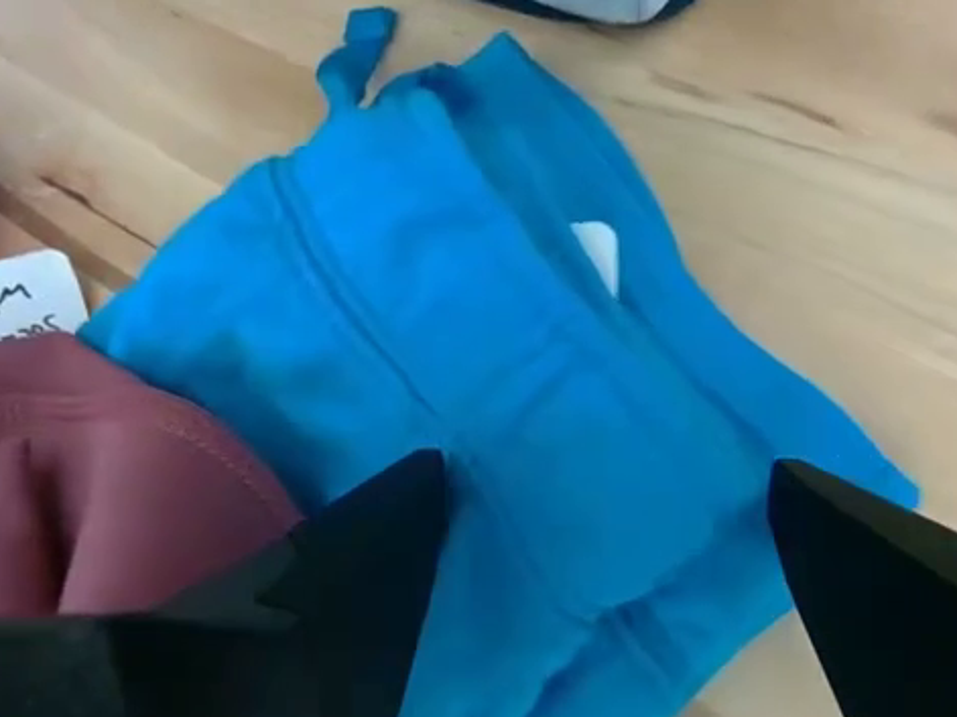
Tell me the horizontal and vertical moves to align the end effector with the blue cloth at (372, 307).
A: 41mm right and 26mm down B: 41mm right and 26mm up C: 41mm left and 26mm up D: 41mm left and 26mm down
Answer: C
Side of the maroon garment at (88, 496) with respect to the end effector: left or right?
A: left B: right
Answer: A
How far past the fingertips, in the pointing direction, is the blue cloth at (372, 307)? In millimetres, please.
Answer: 15mm
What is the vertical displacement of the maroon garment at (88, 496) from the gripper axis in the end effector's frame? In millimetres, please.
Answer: 4mm down
